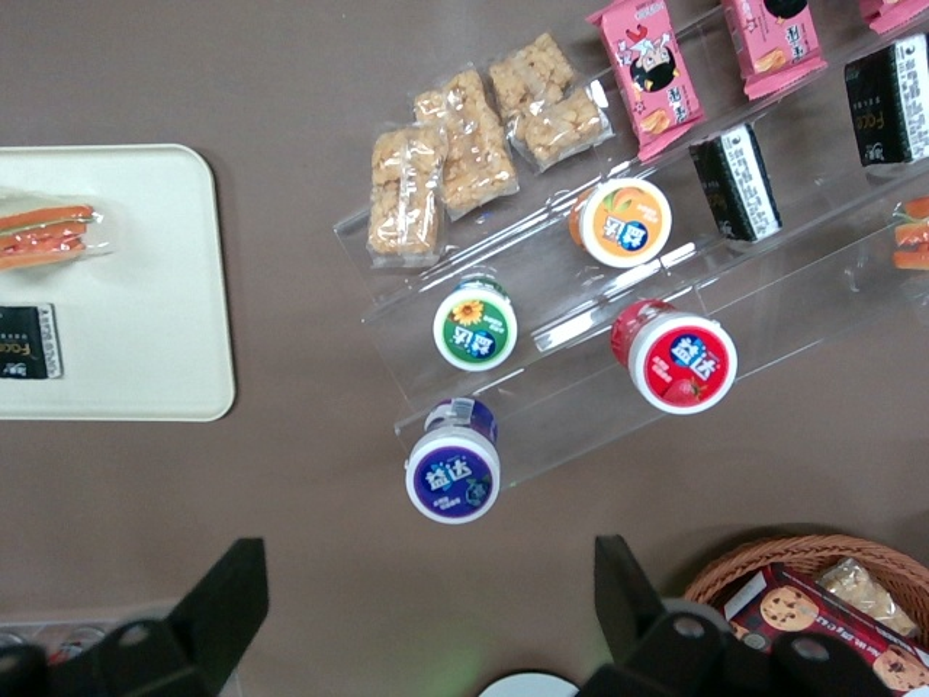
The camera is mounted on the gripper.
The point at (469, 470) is 23.2 cm above the table.
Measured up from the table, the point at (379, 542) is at 0.0 cm.
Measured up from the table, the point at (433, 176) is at 5.8 cm.
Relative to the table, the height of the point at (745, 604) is 7.3 cm.
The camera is 52.7 cm above the table.
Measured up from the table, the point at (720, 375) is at 23.3 cm.
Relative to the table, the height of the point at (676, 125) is 5.7 cm.
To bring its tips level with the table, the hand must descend 38.8 cm.
